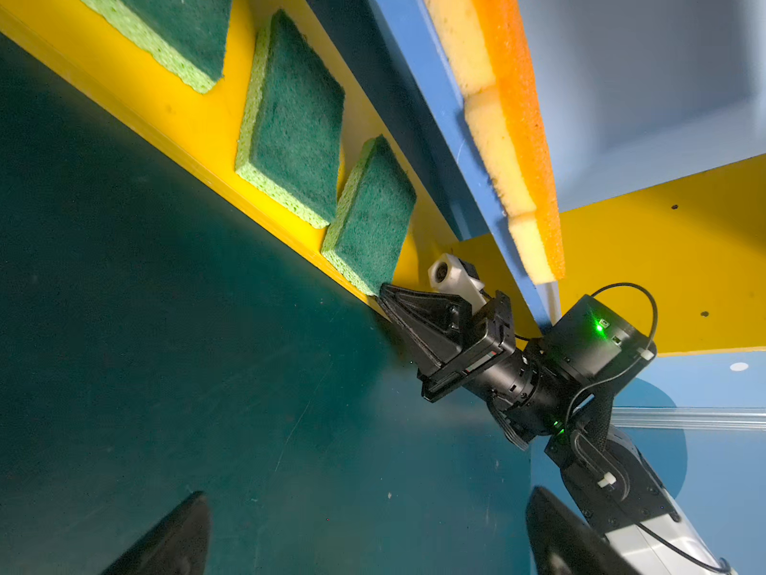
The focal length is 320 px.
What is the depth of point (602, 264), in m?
0.393
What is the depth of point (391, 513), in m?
0.302
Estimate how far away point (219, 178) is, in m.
0.187
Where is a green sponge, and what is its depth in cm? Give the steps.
Pixel: (287, 158)
Endpoints: (284, 205), (298, 30)
Span in the image = sqrt((298 - 284)^2 + (205 - 30)^2) = 176 px
Actual span ≈ 11.4 cm
Distance = focal length * actual span / span in the image = 320 * 11.4 / 176 = 20.7 cm
